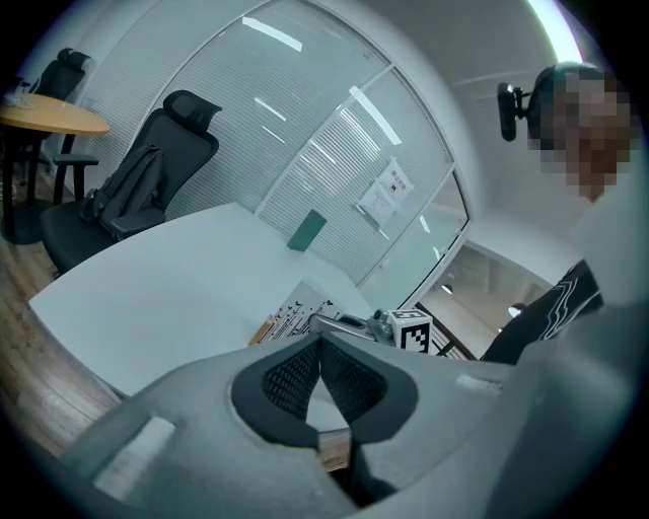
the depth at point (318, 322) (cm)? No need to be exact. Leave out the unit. 22
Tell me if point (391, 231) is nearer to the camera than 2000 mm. Yes
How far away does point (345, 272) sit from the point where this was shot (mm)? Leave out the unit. 1339
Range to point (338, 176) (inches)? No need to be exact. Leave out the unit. 40
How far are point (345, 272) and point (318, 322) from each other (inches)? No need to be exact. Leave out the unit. 45
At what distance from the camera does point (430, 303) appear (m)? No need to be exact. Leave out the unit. 4.79
